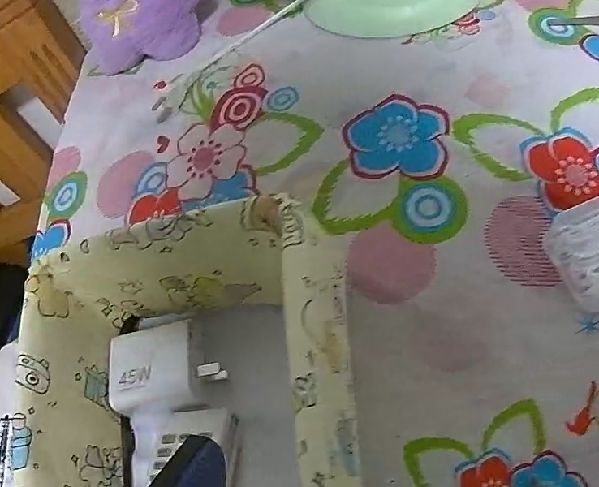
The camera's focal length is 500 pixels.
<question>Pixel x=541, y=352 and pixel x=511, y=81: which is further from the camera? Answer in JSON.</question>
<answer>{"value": "pixel x=511, y=81"}</answer>
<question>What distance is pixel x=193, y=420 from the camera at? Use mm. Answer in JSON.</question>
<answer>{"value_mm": 259}</answer>
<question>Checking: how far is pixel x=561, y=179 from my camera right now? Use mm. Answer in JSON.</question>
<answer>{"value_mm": 295}</answer>
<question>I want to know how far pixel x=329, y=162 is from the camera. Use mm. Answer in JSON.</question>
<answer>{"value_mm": 350}</answer>
